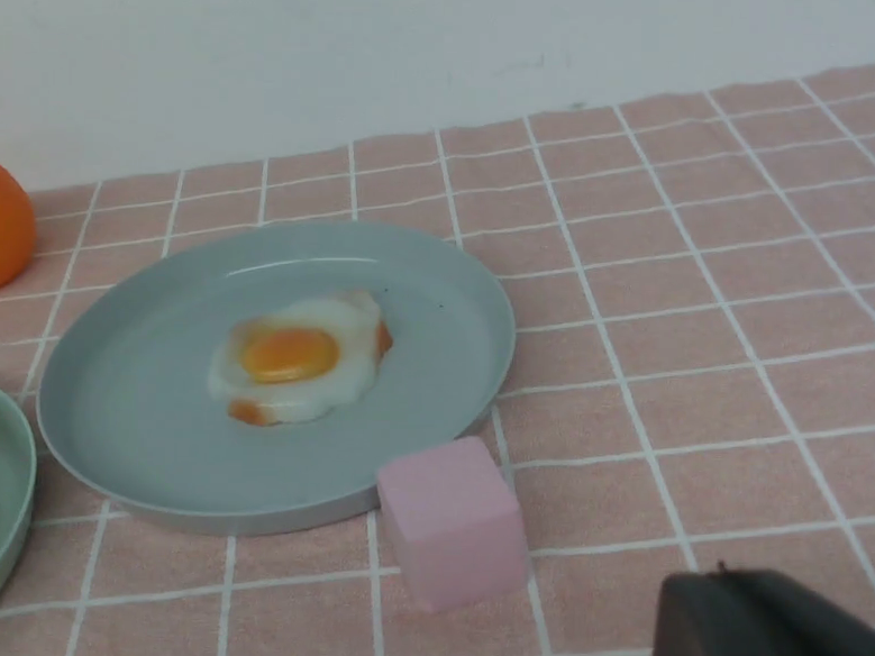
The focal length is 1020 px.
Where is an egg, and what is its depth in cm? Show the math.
Pixel: (297, 357)
Edges: (212, 396), (387, 329)
Size in the image = √((387 − 212)² + (396 − 329)²) = 187 px
Real size ≈ 7.5 cm
Depth = focal length × real size ÷ size in the image = 1020 × 7.5 ÷ 187 = 40.9 cm
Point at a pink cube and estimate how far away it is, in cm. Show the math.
Pixel: (452, 520)
Edges: (429, 449), (479, 601)
Size in the image = √((479 − 429)² + (601 − 449)²) = 160 px
Real size ≈ 4.7 cm
Depth = focal length × real size ÷ size in the image = 1020 × 4.7 ÷ 160 = 30.0 cm
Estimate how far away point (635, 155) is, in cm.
50.4
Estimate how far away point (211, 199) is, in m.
0.543
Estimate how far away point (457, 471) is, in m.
0.303
